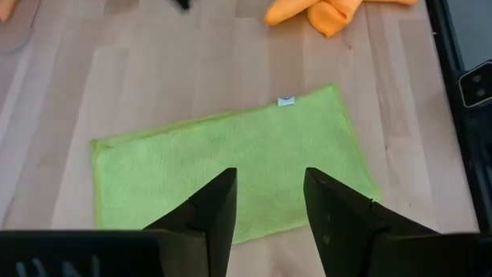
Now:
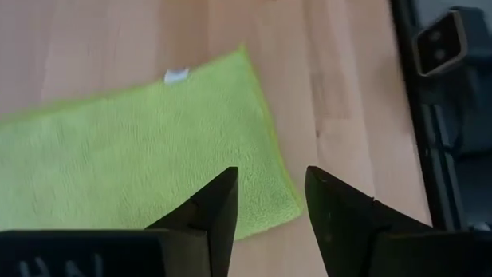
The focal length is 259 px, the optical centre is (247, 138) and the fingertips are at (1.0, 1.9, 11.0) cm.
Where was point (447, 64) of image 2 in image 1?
[487, 99]
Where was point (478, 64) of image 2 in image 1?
out of view
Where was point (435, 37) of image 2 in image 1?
[477, 79]
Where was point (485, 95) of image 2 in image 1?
out of view
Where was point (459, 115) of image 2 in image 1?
out of view
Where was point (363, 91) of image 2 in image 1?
[419, 117]
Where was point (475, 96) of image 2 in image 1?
out of view
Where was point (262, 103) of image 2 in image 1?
[348, 122]
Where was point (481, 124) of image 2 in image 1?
out of view
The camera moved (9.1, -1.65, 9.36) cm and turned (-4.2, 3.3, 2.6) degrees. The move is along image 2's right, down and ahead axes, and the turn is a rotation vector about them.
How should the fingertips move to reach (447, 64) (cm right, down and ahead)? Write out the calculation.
Same point in image 1: (487, 99)
Lens distortion: small, but there's too little parallax to triangulate reliably
Depth by eye ≈ 21.3 cm
Right of the camera ≈ 16.7 cm
Down from the camera ≈ -6.2 cm
Offset = (right, down, depth) − fingertips = (16.7, -6.2, 21.3) − (1.0, 1.9, 11.0) = (15.7, -8.1, 10.3) cm
Is that point where the fingertips would close? no
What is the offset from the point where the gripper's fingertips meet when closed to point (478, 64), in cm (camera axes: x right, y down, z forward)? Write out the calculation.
Same point in image 1: out of view, so can't triangulate
Depth by eye ≈ 20.4 cm
Right of the camera ≈ 18.4 cm
Down from the camera ≈ -5.9 cm
Offset = (right, down, depth) − fingertips = (18.4, -5.9, 20.4) − (1.0, 1.9, 11.0) = (17.4, -7.8, 9.4) cm
Is that point where the fingertips would close? no
